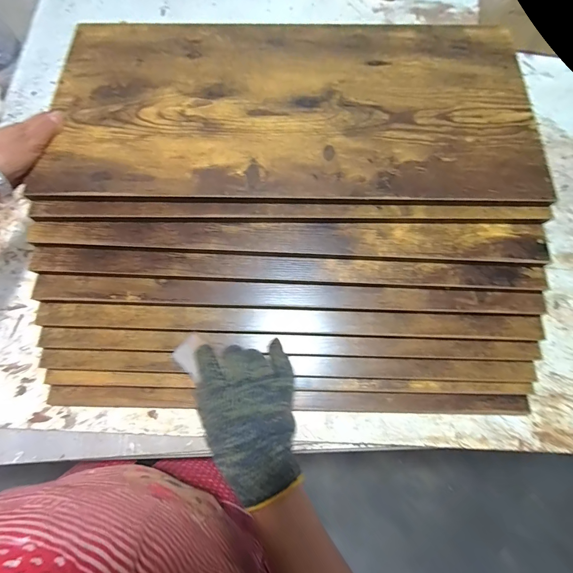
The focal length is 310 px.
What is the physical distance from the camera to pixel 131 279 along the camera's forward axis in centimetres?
36.5

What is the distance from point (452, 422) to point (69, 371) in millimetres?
472

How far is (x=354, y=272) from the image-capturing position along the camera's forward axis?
0.350 meters

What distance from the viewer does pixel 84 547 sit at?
18.0cm

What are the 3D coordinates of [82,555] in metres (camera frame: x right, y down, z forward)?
(-0.116, 0.152, 0.175)

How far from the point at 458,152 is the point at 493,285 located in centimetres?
15.7

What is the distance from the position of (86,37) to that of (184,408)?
50.8 centimetres

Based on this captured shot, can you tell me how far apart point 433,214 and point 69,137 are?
1.429 ft

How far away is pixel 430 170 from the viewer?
13.76 inches

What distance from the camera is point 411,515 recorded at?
43.06 inches

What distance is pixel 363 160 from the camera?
0.352 meters

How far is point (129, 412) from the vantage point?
0.386 metres

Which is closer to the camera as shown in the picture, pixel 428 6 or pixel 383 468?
pixel 428 6

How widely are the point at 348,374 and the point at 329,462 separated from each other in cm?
108.4

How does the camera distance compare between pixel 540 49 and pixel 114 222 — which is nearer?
pixel 114 222

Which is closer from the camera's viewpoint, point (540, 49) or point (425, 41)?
point (425, 41)

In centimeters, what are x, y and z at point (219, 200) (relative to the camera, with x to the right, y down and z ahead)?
(-7.4, -9.5, 34.4)

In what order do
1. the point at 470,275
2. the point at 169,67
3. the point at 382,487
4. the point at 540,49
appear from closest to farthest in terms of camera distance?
1. the point at 470,275
2. the point at 169,67
3. the point at 540,49
4. the point at 382,487

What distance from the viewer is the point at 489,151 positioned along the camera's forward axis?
356 mm

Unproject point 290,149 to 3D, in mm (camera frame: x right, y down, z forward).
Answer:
(4, -158, 356)

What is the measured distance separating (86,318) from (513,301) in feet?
1.620

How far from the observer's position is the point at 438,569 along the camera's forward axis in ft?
3.285

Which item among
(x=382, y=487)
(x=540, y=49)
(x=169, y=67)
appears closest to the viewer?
(x=169, y=67)
